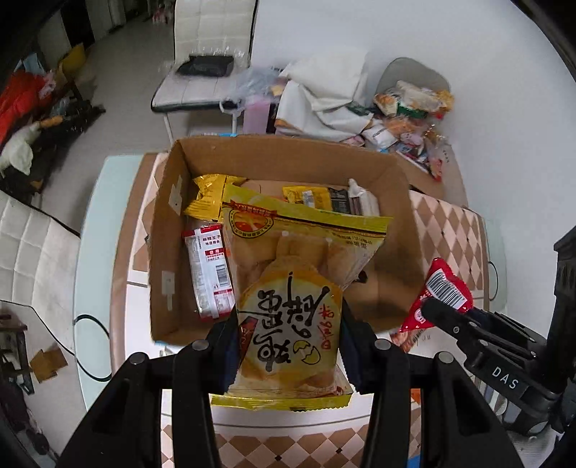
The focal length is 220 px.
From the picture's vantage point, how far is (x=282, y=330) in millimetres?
92

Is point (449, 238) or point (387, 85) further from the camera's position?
point (387, 85)

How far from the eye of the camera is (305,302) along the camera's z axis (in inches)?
3.68

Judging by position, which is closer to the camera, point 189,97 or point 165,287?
point 165,287

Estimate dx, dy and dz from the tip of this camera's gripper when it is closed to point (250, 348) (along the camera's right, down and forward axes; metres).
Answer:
(-0.018, 0.012, -0.040)

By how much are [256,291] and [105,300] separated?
352mm

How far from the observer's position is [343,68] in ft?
2.22

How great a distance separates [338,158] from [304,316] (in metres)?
0.27

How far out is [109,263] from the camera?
0.28 metres

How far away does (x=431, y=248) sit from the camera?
0.41 meters

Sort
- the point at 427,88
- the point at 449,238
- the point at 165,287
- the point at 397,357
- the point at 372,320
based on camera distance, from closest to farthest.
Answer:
the point at 397,357 < the point at 165,287 < the point at 372,320 < the point at 449,238 < the point at 427,88

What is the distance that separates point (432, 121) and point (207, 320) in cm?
111.8

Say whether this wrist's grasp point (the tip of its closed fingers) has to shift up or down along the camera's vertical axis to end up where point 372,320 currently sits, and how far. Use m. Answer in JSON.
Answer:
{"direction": "down", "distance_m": 0.081}

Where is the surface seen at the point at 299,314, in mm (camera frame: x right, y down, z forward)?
(4, 30, 93)

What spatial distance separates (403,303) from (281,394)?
267 millimetres

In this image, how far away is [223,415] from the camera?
265mm

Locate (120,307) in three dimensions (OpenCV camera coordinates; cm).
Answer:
(-27.6, 10.3, 27.0)

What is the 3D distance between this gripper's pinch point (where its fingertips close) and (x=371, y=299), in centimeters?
26.3

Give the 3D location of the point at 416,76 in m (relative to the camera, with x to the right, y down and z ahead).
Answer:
(0.567, -0.755, 0.652)

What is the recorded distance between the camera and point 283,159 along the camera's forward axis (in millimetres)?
302

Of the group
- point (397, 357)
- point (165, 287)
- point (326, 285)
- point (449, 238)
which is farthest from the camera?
point (449, 238)

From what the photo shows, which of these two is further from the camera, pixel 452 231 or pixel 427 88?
pixel 427 88

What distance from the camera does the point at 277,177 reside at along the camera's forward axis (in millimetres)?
347

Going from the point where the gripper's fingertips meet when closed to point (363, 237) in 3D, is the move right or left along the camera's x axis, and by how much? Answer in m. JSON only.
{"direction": "right", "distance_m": 0.037}

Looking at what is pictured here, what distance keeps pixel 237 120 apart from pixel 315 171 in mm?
833

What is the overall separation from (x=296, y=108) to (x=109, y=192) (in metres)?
0.68

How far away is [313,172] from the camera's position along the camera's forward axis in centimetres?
33.5
